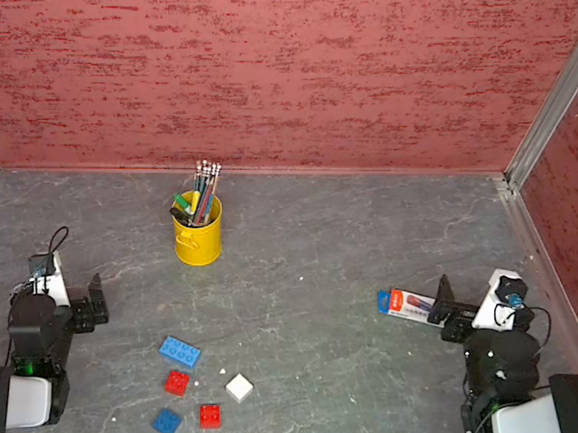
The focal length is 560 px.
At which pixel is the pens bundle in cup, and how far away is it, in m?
(193, 209), 1.018 m
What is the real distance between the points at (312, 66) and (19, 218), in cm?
66.6
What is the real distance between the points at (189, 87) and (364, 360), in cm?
60.1
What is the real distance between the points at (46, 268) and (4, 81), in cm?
49.4
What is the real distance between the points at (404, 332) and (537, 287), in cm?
29.0
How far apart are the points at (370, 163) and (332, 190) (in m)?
0.116
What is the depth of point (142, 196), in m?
1.199
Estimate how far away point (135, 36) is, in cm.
100.3
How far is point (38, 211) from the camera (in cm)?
117.3
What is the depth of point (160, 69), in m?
1.057
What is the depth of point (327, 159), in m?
1.241
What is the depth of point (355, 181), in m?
1.230
